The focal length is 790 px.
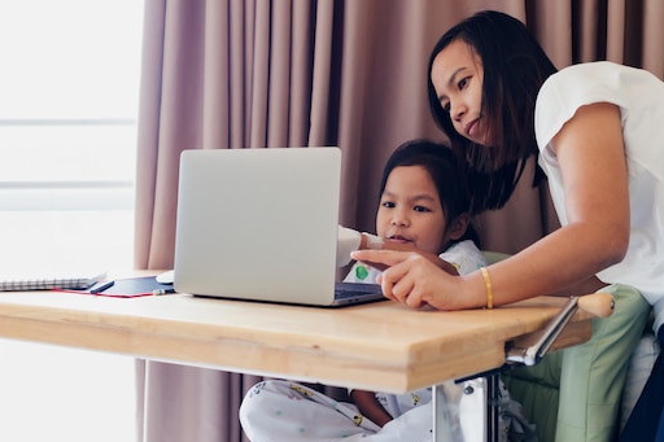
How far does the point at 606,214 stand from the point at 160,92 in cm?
111

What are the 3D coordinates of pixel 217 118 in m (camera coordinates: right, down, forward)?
(-0.25, -0.22, 1.72)

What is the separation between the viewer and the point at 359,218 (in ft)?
6.04

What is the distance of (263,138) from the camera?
68.9 inches

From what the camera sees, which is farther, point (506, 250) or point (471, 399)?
point (506, 250)

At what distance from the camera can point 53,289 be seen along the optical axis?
1165mm

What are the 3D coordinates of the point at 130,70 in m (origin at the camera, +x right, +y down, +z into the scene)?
(-0.51, -0.38, 2.02)

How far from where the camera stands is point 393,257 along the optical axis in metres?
0.99

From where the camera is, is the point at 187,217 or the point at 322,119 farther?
the point at 322,119

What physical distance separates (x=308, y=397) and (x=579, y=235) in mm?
688

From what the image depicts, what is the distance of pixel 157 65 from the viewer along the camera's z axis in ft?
5.77

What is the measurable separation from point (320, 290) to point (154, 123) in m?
0.92

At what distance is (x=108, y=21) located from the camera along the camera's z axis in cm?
202

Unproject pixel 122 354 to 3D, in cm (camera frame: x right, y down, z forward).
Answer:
(-24, 15, 92)

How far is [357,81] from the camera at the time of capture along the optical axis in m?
1.75

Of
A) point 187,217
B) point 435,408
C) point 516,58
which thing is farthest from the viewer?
point 516,58

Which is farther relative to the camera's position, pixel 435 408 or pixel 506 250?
pixel 506 250

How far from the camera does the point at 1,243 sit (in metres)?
2.04

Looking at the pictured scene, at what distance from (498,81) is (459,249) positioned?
0.36 m

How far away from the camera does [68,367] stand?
202 cm

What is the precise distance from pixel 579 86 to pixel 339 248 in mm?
404

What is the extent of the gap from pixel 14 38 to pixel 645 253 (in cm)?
162

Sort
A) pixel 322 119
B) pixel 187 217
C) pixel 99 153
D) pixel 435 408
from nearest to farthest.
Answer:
pixel 435 408 < pixel 187 217 < pixel 322 119 < pixel 99 153
